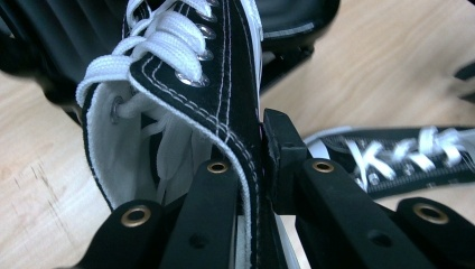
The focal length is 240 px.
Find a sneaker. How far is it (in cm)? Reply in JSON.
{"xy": [398, 160], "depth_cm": 23.3}
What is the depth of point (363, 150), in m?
0.25
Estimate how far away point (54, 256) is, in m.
0.26
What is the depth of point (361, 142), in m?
0.25
